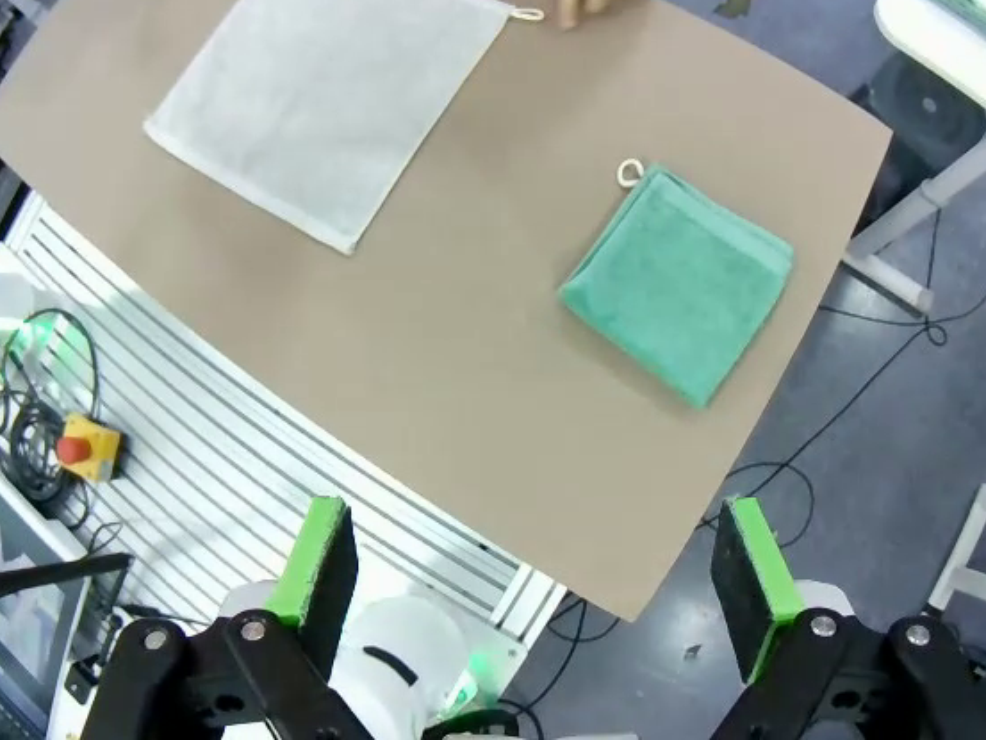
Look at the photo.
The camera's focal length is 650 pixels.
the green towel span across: 6.8 inches.
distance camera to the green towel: 23.3 inches.
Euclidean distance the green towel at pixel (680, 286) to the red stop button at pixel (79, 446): 29.9 inches.
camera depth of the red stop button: 26.8 inches.
